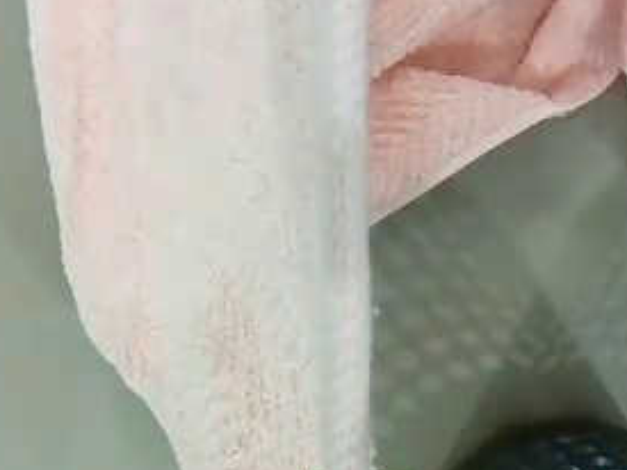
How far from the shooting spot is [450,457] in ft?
1.654

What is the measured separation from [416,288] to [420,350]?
39 millimetres

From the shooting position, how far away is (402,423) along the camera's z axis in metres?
0.494

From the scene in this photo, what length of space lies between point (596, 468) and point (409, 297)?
146 mm

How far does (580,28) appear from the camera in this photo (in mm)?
441

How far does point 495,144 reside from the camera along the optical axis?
440mm

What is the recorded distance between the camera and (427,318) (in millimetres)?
483

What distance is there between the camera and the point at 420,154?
435 millimetres

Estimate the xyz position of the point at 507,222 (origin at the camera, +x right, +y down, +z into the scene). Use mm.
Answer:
(114, -8, 478)

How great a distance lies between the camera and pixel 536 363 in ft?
1.639

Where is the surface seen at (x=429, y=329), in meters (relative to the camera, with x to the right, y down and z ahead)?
(0.069, 0.056, 0.485)

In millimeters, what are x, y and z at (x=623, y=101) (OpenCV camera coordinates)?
(187, -83, 472)

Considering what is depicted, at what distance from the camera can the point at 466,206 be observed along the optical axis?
47.2 centimetres

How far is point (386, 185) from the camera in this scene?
44.6cm
